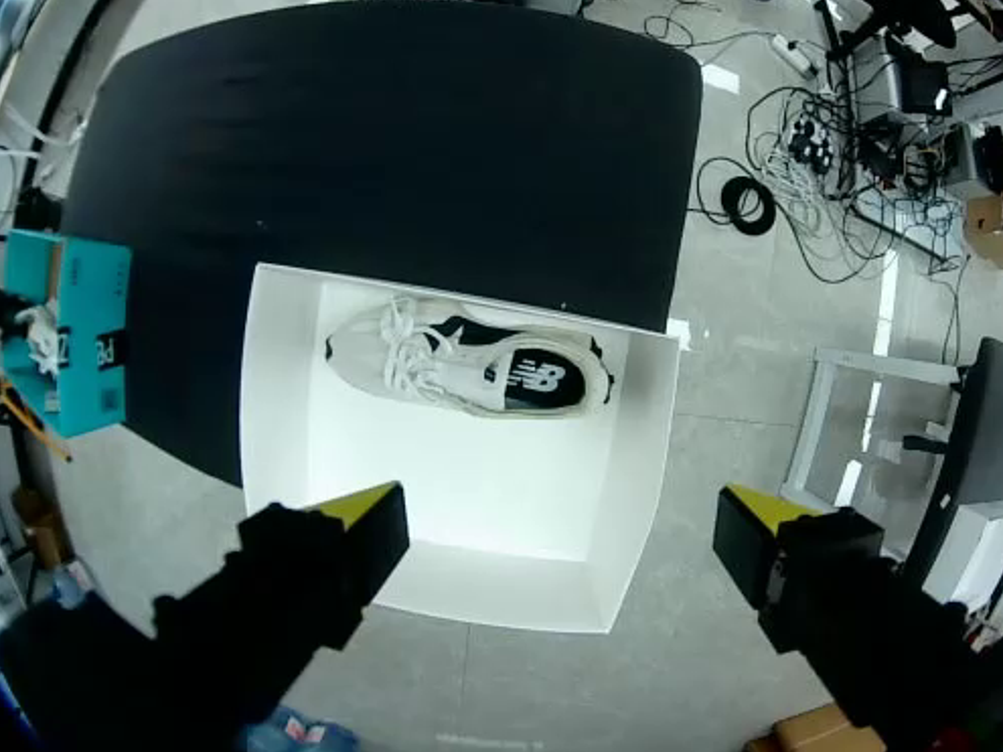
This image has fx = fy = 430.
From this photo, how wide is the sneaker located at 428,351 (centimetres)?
It measures about 8.6 centimetres.
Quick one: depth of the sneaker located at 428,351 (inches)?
I'd say 15.1 inches.
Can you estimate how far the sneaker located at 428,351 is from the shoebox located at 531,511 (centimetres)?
About 23.4 centimetres, straight-line.
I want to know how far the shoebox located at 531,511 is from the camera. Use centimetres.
Approximately 48.1 centimetres.
